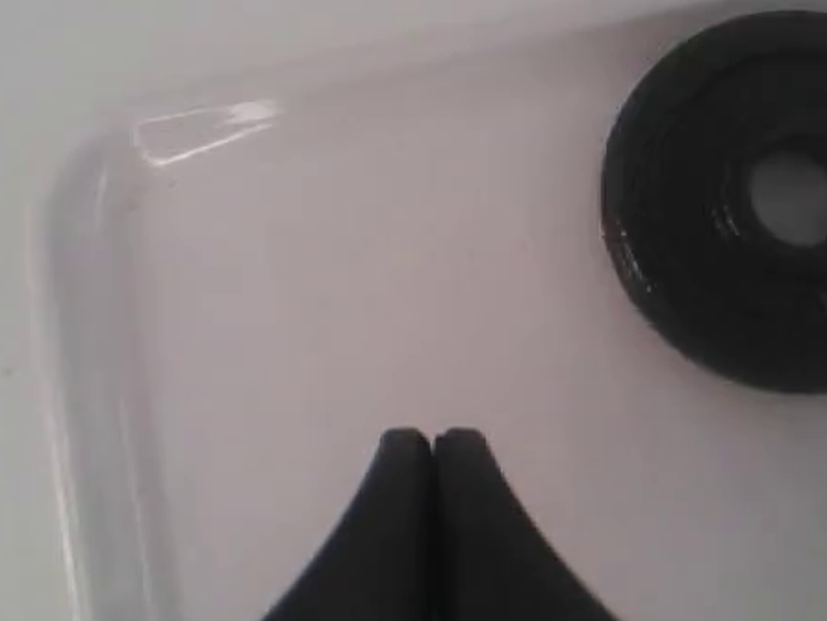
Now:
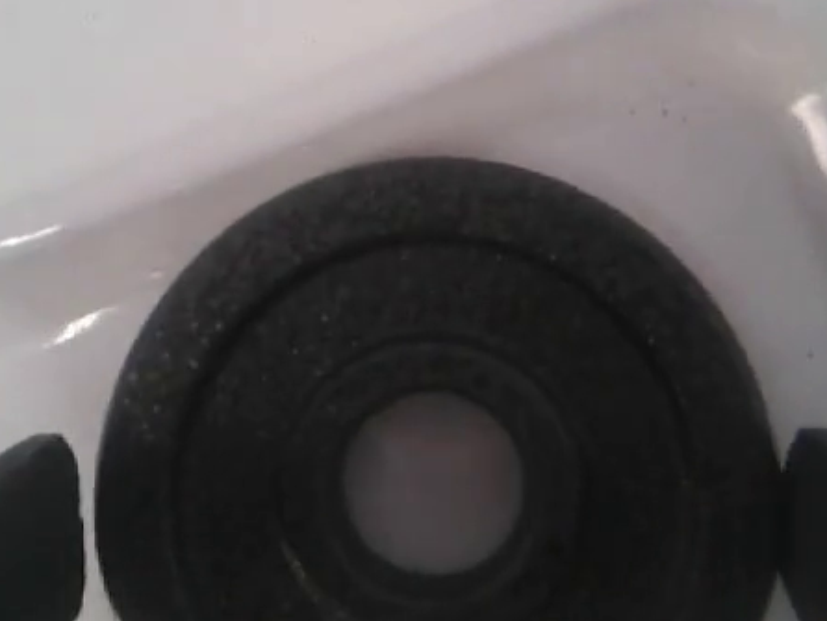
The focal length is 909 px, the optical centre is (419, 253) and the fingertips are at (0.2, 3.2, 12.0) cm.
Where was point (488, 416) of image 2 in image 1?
[822, 169]
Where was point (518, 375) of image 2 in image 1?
out of view
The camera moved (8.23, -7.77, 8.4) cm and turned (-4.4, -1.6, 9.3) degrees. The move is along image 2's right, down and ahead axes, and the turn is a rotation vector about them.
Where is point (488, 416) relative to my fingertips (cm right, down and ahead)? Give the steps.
Same point in image 1: (822, 169)
Lens distortion: small
Without the rotation = (822, 169) rotated by (4.4, 1.6, -9.3) degrees = (833, 29)
Disparity in y = 29 − 416 = -387 px
Pixels from centre = 29 − 253 = -224 px
Depth = (focal length × move down − pixels from centre × move ahead) ÷ disparity = (909 × (-7.77) − (-224) × 8.4) ÷ (-387) = (-7062.93 − (-1881.6)) ÷ (-387) = -5181.33 ÷ (-387) = 13.4 cm
Right of the camera = (x − centre x) × depth ÷ focal length = (488 − 419) × 13.4 ÷ 909 = 1.0 cm
Down from the camera = (y − centre y) × depth ÷ focal length = (416 − 253) × 13.4 ÷ 909 = 2.4 cm
Offset = (right, down, depth) − fingertips = (1.0, 2.4, 13.4) − (0.2, 3.2, 12.0) = (0.8, -0.8, 1.4) cm
Would closing now pinch that exact spot? no
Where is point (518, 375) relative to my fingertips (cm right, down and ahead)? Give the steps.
Same point in image 1: out of view, so can't triangulate
Depth ≈ 12.2 cm
Right of the camera = (x − centre x) × depth ÷ focal length = (518 − 419) × 12.2 ÷ 909 = 1.3 cm
Down from the camera = (y − centre y) × depth ÷ focal length = (375 − 253) × 12.2 ÷ 909 = 1.6 cm
Offset = (right, down, depth) − fingertips = (1.3, 1.6, 12.2) − (0.2, 3.2, 12.0) = (1.1, -1.6, 0.2) cm
Would closing now pinch that exact spot? maybe
